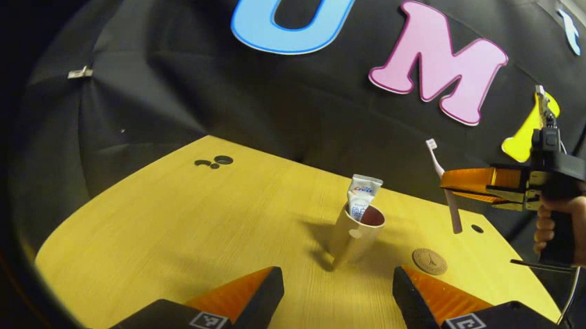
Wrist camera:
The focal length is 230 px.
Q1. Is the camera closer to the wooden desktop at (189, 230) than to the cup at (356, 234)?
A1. no

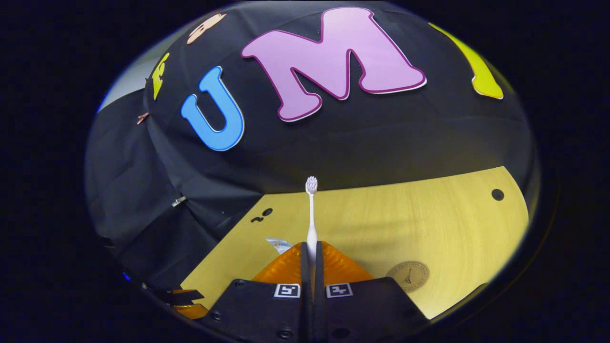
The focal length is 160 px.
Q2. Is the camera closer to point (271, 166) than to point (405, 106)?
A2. no

